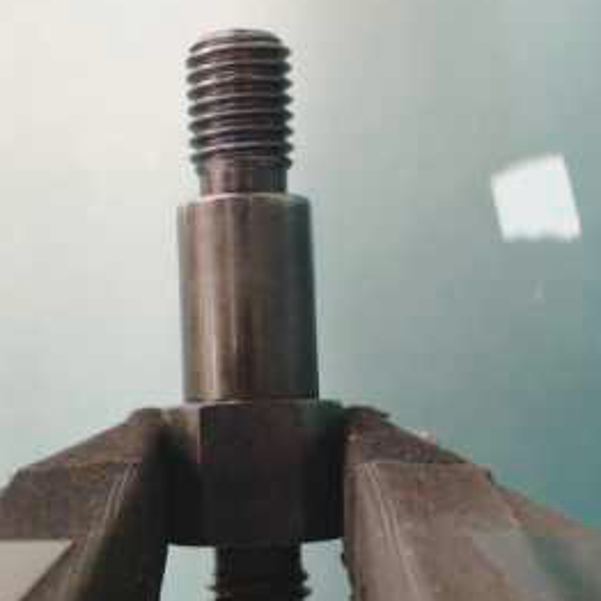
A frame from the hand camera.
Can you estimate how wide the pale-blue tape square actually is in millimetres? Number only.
12
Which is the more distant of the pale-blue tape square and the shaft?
pale-blue tape square
